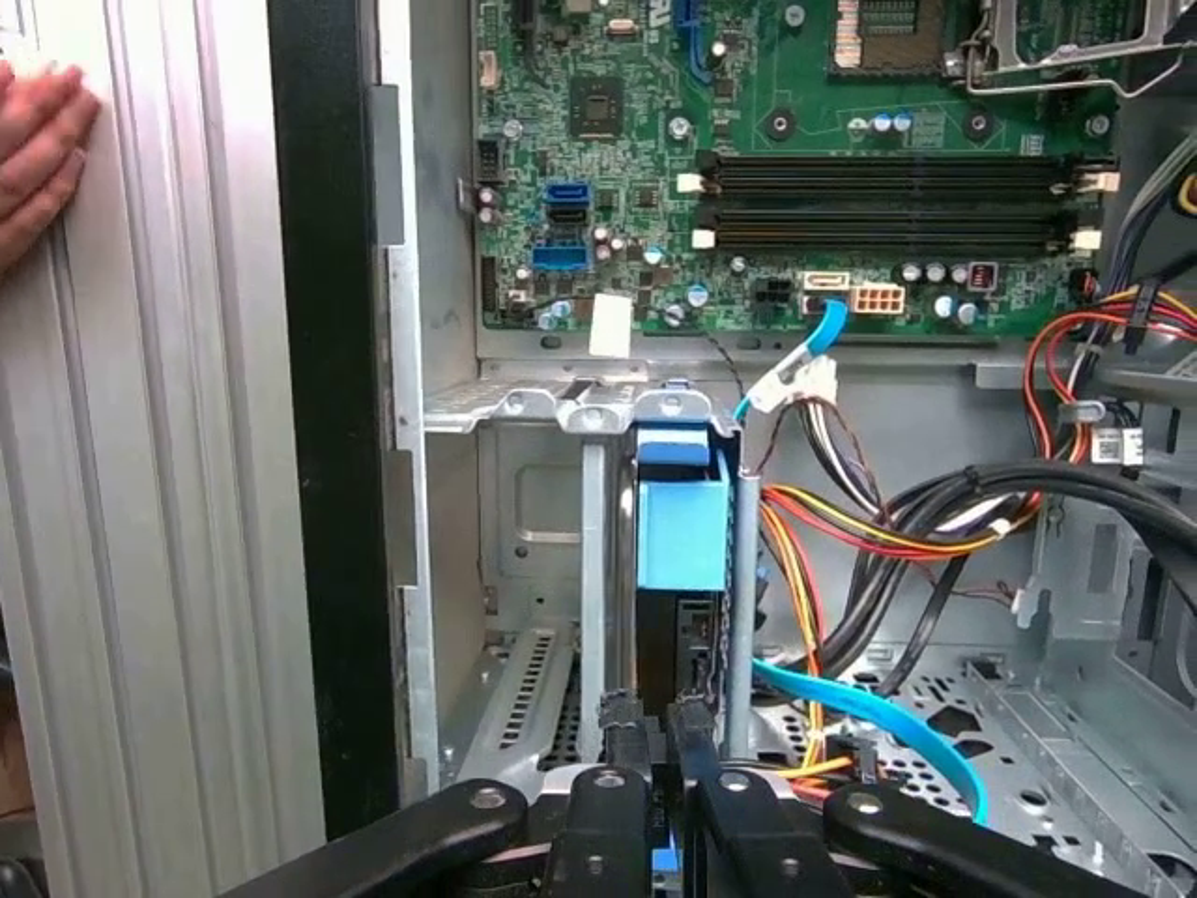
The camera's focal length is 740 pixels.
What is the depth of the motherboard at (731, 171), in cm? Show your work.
Actual span ≈ 23.7 cm
Edges: (475, 171), (1108, 171)
Span in the image = 1108 - 475 = 633 px
Distance = focal length * actual span / span in the image = 740 * 23.7 / 633 = 27.7 cm
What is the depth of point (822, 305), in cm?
28.7
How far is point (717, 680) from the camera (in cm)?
18.9
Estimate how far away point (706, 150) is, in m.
0.274
